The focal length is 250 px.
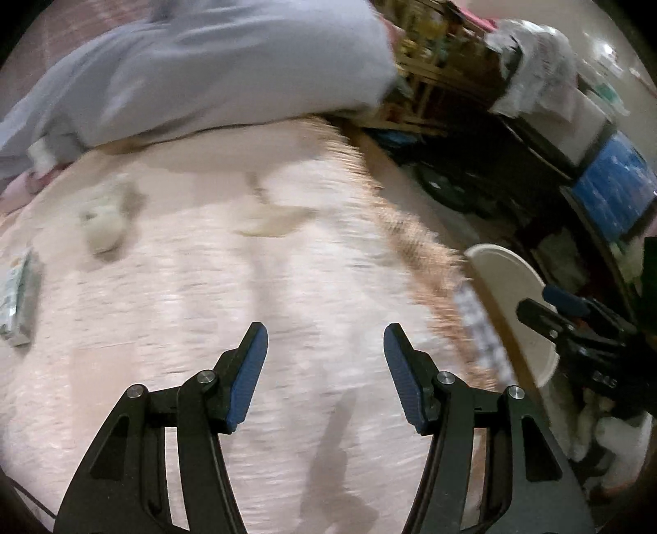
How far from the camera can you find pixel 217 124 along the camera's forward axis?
0.770 ft

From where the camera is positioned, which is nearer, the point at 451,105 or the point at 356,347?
the point at 356,347

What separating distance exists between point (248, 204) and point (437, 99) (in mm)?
1055

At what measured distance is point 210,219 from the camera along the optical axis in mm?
217

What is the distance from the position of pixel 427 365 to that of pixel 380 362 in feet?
0.236

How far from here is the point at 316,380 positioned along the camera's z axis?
0.143m

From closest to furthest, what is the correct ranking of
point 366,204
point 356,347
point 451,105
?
point 356,347, point 366,204, point 451,105

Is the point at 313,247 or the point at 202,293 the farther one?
the point at 313,247

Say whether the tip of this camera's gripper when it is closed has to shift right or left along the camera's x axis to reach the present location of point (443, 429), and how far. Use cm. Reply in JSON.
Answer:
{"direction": "right", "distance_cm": 3.3}

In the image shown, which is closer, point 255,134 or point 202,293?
point 202,293

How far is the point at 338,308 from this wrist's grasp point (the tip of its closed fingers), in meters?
0.046

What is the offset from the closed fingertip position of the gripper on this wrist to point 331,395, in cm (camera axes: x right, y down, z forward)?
(0.4, 4.2, 0.9)

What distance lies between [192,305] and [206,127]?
0.203m

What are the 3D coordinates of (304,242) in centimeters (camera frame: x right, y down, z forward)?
(-1.7, -2.1, 20.6)

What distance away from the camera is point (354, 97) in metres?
0.260

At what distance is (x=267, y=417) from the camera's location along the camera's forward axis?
0.129m

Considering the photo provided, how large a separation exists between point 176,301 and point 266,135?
0.203 m

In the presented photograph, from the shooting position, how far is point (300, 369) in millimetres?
146

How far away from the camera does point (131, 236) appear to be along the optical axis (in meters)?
0.202

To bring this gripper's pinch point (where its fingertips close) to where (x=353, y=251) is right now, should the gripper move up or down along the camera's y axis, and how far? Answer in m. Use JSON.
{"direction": "up", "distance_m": 0.049}

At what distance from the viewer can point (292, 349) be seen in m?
0.154

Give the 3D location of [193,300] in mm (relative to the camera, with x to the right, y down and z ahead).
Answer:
(-103, 25, 177)

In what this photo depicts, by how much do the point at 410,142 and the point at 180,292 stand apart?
110.7 cm

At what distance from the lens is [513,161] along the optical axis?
90.2 centimetres

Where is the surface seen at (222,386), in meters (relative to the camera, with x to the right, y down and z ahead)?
(-0.034, 0.040, 0.073)

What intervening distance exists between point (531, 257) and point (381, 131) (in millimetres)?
835

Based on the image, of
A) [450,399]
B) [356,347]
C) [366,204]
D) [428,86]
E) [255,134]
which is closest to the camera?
[450,399]
